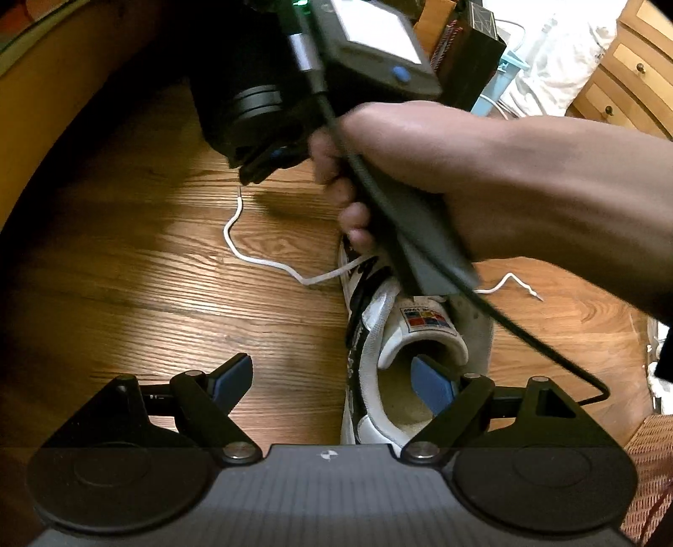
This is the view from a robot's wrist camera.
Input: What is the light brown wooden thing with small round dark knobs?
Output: It is a piece of furniture with drawers, like a dresser.
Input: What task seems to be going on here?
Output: A hand-held gripper seems to be getting positioned to handle a shoe or its loose laces.
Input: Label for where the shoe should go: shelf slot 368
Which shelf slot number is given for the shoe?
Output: Shelf slot 368
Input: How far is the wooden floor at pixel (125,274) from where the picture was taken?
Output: About 258 mm
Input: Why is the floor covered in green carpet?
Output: It isn't; the floor is brown wood.
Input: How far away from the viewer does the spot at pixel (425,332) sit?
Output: About 179 mm
